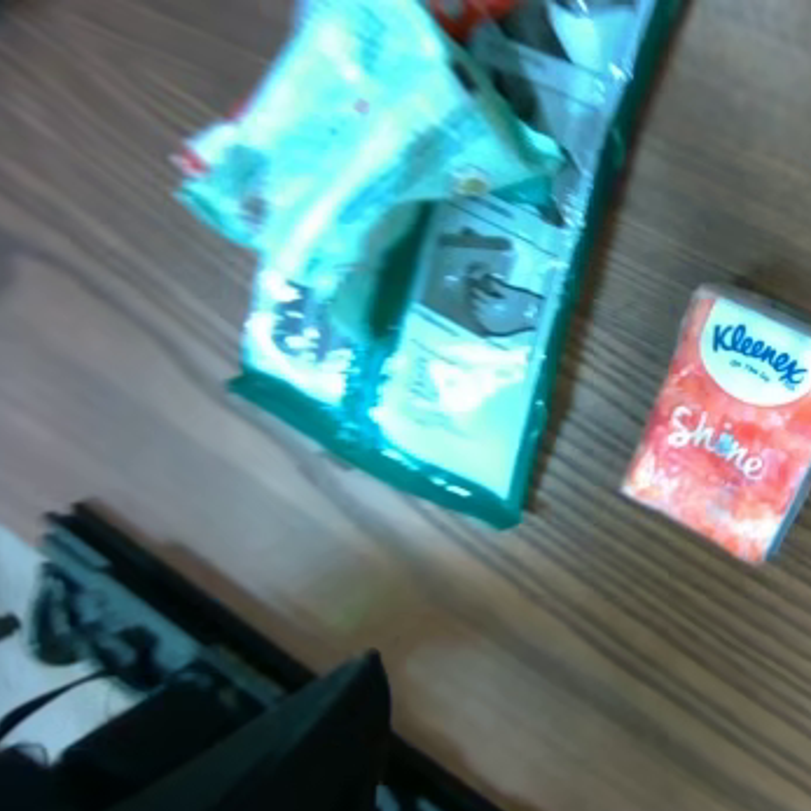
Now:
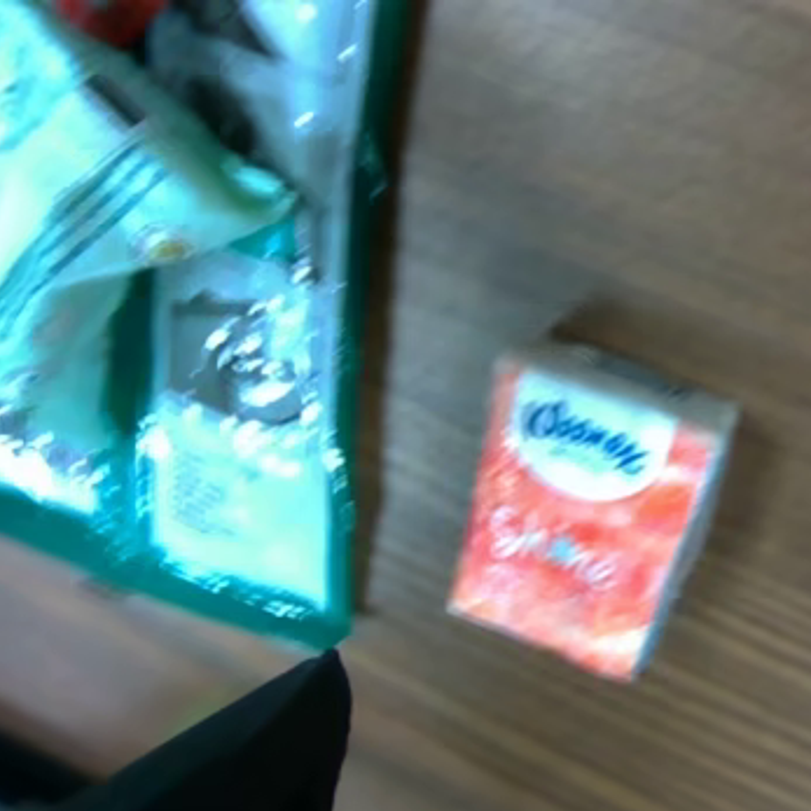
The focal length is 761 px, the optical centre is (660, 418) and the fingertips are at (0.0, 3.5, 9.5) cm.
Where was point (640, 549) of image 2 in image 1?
[787, 448]
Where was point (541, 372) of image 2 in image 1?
[729, 302]
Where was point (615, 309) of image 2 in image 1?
[787, 267]
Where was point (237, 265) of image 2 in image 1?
[499, 209]
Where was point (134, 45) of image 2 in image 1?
[464, 43]
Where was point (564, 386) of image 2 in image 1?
[747, 314]
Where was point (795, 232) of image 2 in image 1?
out of view
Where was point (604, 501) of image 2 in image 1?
[765, 406]
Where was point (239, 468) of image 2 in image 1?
[460, 372]
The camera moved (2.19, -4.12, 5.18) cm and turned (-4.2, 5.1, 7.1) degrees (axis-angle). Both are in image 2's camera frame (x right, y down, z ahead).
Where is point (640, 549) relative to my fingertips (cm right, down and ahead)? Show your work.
In image 1: (787, 448)
Lens distortion: small
Without the rotation = (787, 448) rotated by (4.2, -5.1, -7.1) degrees = (718, 381)
Shift in y = 381 − 549 = -168 px
Pixels from centre = 381 − 418 = -37 px
Depth = (focal length × move down − pixels from centre × move ahead) ÷ shift = (761 × (-4.12) − (-37) × 5.18) ÷ (-168) = (-3135.32 − (-191.66)) ÷ (-168) = -2943.66 ÷ (-168) = 17.5 cm
Right of the camera = (x − centre x) × depth ÷ focal length = (640 − 660) × 17.5 ÷ 761 = -0.5 cm
Down from the camera = (y − centre y) × depth ÷ focal length = (549 − 418) × 17.5 ÷ 761 = 3.0 cm
Offset = (right, down, depth) − fingertips = (-0.5, 3.0, 17.5) − (0.0, 3.5, 9.5) = (-0.5, -0.5, 8.0) cm
Between the fingers? no
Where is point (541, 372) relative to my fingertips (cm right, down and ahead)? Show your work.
In image 1: (729, 302)
Lens distortion: small
Without the rotation = (729, 302) rotated by (4.2, -5.1, -7.1) degrees = (643, 241)
Shift in y = 241 − 372 = -131 px
Pixels from centre = 241 − 418 = -177 px
Depth = (focal length × move down − pixels from centre × move ahead) ÷ shift = (761 × (-4.12) − (-177) × 5.18) ÷ (-131) = (-3135.32 − (-916.86)) ÷ (-131) = -2218.46 ÷ (-131) = 16.9 cm
Right of the camera = (x − centre x) × depth ÷ focal length = (541 − 660) × 16.9 ÷ 761 = -2.6 cm
Down from the camera = (y − centre y) × depth ÷ focal length = (372 − 418) × 16.9 ÷ 761 = -1.0 cm
Offset = (right, down, depth) − fingertips = (-2.6, -1.0, 16.9) − (0.0, 3.5, 9.5) = (-2.6, -4.5, 7.4) cm
Between the fingers? no
